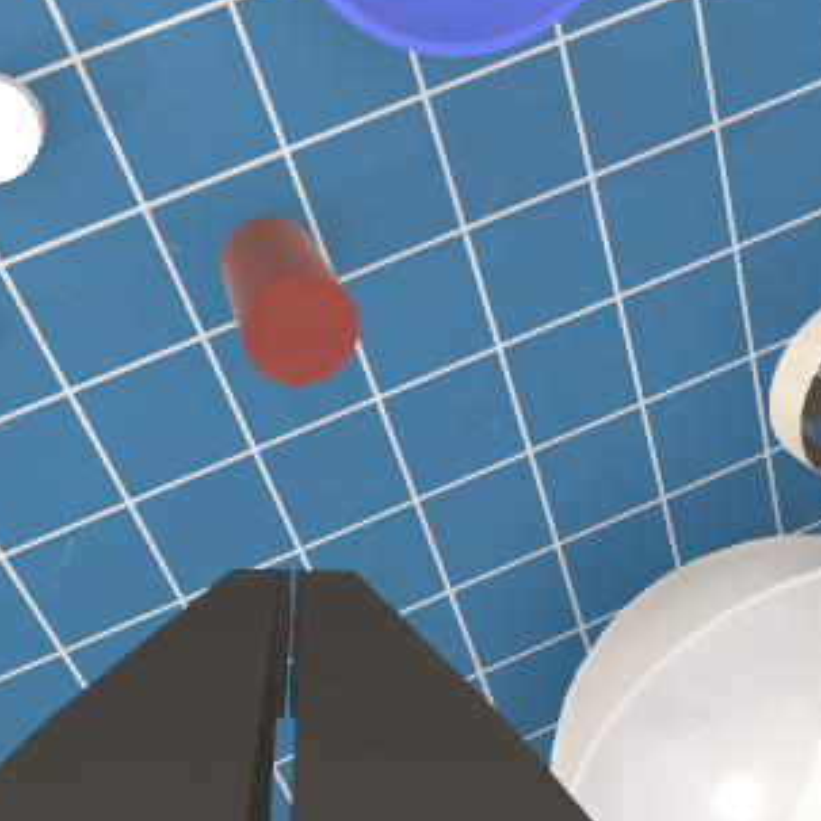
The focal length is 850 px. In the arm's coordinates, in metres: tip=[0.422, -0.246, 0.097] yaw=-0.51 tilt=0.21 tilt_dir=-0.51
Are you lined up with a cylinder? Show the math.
Cylinder: pixel (288, 302)
Where the gripper would land: (210, 266)
Gap right in the picture ~ 0.013 m
Gap up in the picture ~ 0.007 m (measured parallel to the ground, though from here the point appears below the landing spot)
Picture right, in the arm's axes = (cos(yaw), sin(yaw)) = (cos(-0.51), sin(-0.51)) = (0.873, -0.488)
Picture up, in the arm's axes = (-sin(yaw), cos(yaw)) = (0.488, 0.873)
Move = gap right * picture right + gap up * picture up = 0.013 * (0.873, -0.488) + 0.007 * (0.488, 0.873) = (0.015, 0.000) m
Goal = tip + move = (0.422, -0.246) + (0.015, 0.000) = (0.437, -0.246) m
Distance to move = sqrt(0.015**2 + 0.000**2) = 0.015 m
Lined up (within 0.02 m)? 0.015 < 0.02, so yes
